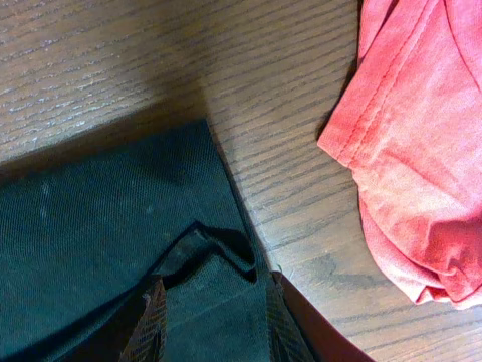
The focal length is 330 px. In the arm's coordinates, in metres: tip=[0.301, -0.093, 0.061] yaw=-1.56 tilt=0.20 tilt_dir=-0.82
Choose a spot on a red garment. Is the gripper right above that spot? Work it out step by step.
Red garment: at (432, 130)
Going straight down, the gripper lands at: (192, 209)
Error right in the image ≈ 0.121 m
Error up in the image ≈ 0.038 m
Image right, in the arm's axes = (cos(yaw), sin(yaw)) = (cos(-1.56), sin(-1.56)) = (0.011, -1.000)
Image up, in the arm's axes = (-sin(yaw), cos(yaw)) = (1.000, 0.011)
Move = error right × image right + error up × image up = 0.121 × (0.011, -1.000) + 0.038 × (1.000, 0.011) = (0.039, -0.121) m
New position = tip + move = (0.301, -0.093) + (0.039, -0.121) = (0.340, -0.214) m
Distance to move = √(0.039² + (-0.121)²) = 0.127 m
Lined up (within 0.02 m)? 0.127 ≥ 0.02, so no
